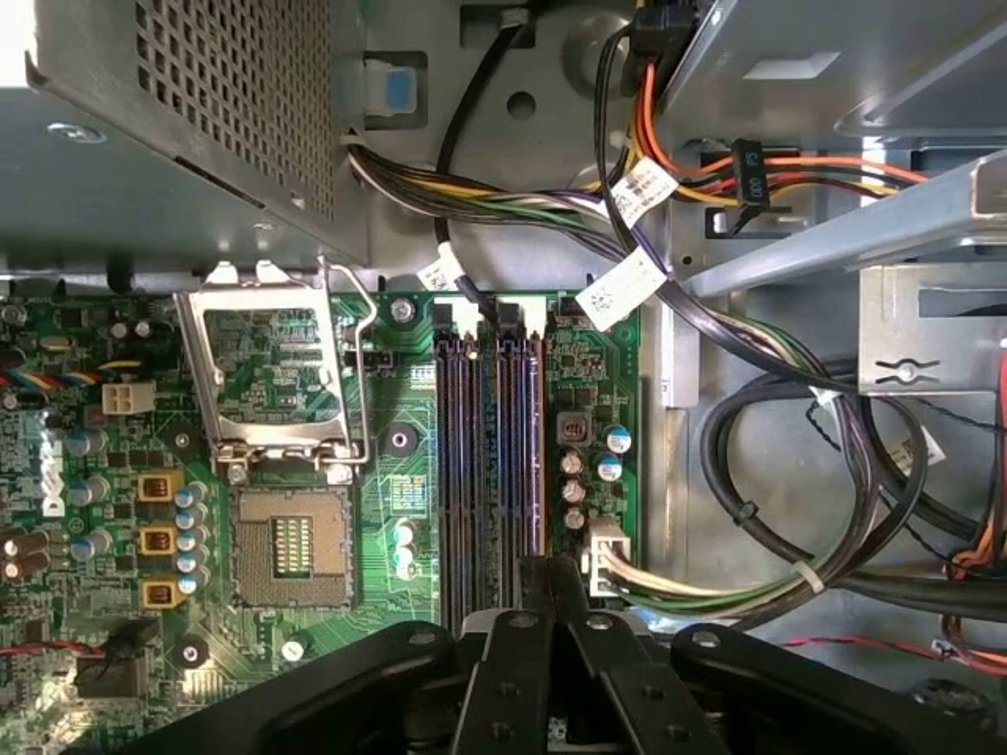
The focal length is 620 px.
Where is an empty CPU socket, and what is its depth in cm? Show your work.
Pixel: (291, 543)
Endpoints: (236, 548), (350, 548)
Size in the image = 350 - 236 = 114 px
Real size: about 3.9 cm
Distance = focal length * real size / size in the image = 620 * 3.9 / 114 = 21.2 cm
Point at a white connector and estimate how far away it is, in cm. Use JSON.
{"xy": [606, 557], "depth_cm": 18.6}
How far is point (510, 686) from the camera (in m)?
0.090
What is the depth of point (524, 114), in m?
0.214
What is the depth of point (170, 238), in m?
0.154
